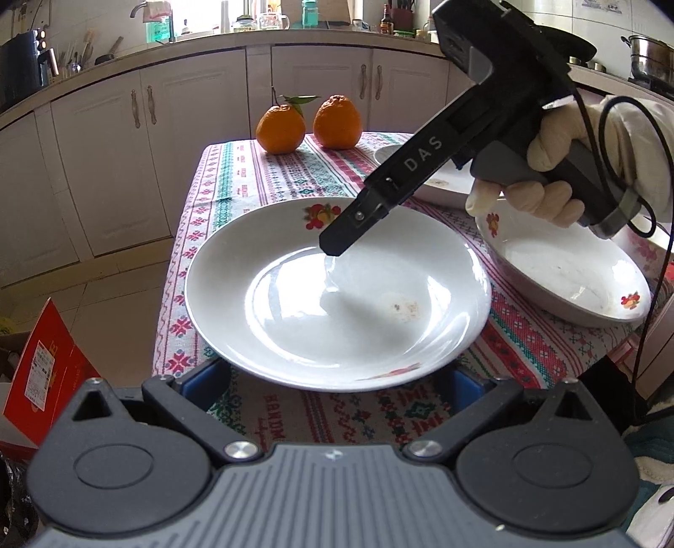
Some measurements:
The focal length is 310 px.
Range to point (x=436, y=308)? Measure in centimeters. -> 18.5 centimeters
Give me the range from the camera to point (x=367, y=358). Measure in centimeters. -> 16.1 centimeters
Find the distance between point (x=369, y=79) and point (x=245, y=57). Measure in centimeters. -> 47.3 centimeters
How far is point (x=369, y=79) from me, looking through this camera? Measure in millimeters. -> 1015 millimeters
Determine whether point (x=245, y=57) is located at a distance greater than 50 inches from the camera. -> no
